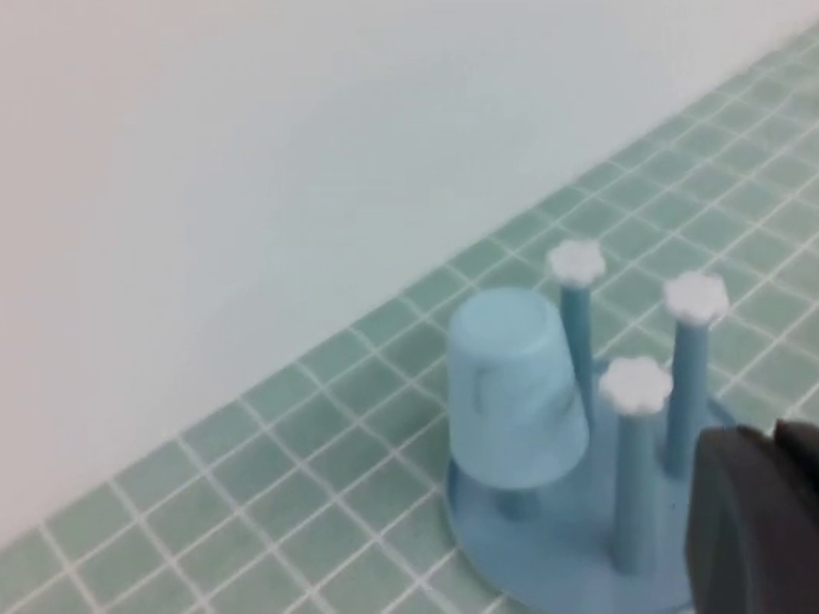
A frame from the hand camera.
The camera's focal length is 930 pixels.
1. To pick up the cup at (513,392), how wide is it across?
0.066 metres
